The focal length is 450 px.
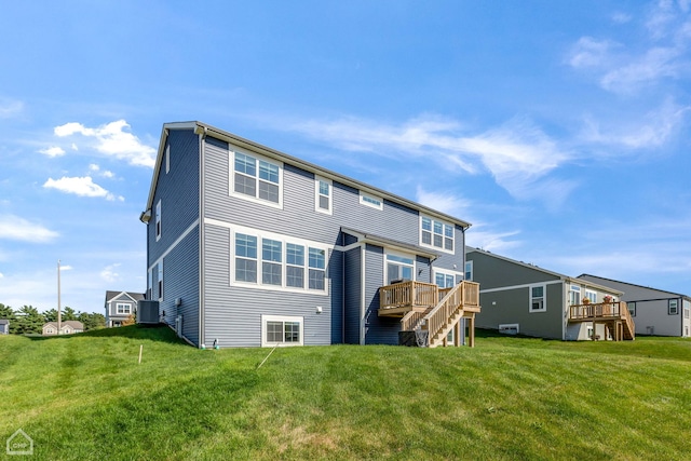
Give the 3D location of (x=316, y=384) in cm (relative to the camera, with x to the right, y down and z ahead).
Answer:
(-53, 285, 830)

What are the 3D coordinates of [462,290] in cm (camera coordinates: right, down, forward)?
(422, 218, 1620)

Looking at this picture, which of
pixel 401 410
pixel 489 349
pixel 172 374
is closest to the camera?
pixel 401 410

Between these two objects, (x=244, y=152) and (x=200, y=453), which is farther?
(x=244, y=152)

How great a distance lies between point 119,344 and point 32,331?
5436 cm

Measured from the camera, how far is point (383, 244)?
17031mm

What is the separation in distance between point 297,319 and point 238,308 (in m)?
2.34

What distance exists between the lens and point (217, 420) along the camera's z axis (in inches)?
268

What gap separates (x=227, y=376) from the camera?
28.0 ft

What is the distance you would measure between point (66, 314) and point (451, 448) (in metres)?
74.3

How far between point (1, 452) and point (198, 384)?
283 centimetres

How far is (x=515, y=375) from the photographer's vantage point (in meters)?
9.38

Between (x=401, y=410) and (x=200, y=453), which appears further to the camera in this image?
(x=401, y=410)

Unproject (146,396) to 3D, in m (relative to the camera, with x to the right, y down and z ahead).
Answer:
(-3.40, 2.84, 7.68)

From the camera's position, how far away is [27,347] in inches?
510

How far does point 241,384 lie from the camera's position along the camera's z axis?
812 cm

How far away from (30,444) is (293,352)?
19.5ft

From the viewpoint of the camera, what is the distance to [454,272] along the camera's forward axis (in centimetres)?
2252

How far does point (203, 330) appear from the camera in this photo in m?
13.2

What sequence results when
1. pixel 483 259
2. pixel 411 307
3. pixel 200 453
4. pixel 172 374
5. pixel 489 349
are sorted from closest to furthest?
pixel 200 453
pixel 172 374
pixel 489 349
pixel 411 307
pixel 483 259

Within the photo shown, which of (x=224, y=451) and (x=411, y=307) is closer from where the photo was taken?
(x=224, y=451)

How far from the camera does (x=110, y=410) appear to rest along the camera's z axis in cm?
719

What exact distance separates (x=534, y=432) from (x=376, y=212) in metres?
12.9
